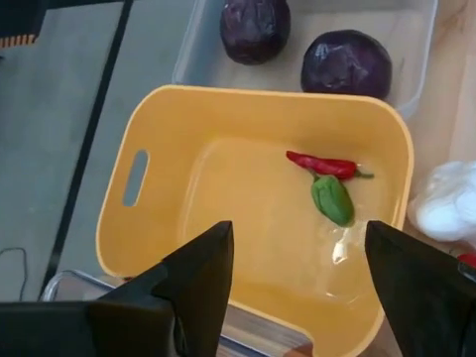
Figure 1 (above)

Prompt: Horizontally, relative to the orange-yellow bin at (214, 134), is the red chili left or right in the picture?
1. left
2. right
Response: 2

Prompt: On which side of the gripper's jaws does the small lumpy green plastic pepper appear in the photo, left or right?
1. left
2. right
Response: 2

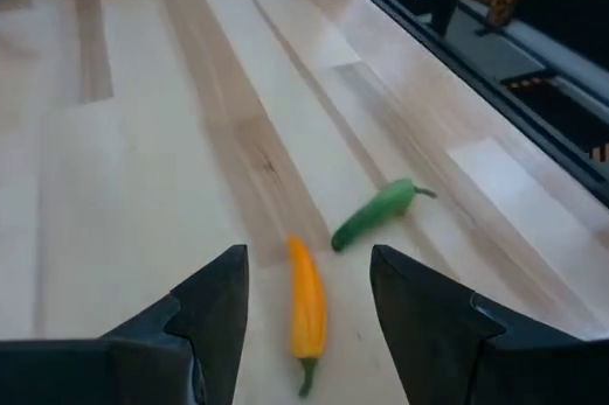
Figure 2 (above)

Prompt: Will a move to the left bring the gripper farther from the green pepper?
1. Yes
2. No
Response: 1

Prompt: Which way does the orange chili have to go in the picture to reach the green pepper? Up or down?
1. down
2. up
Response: 2

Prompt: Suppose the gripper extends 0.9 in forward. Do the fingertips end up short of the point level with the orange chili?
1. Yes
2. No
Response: 1

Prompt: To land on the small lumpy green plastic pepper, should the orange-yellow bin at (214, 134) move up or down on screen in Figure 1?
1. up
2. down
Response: 2

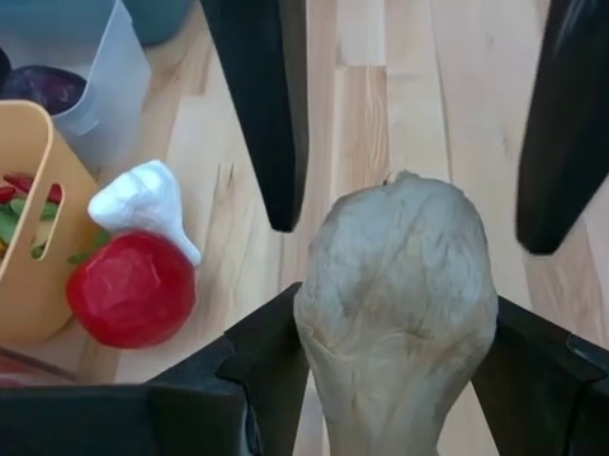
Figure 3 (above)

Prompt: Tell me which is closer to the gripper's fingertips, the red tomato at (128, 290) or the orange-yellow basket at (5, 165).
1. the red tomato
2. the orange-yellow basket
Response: 1

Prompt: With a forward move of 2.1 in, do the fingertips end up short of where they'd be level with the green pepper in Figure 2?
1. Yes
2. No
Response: 1

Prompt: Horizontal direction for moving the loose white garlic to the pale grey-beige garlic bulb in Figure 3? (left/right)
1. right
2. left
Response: 1

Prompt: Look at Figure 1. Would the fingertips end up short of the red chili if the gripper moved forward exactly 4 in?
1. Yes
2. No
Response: 1

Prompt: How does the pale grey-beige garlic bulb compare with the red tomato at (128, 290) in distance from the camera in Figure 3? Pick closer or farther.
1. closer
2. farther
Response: 1

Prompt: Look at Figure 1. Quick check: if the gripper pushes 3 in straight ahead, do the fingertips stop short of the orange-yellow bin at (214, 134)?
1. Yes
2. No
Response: 1

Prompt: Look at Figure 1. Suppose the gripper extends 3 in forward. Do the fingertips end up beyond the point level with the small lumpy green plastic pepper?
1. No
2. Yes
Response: 1

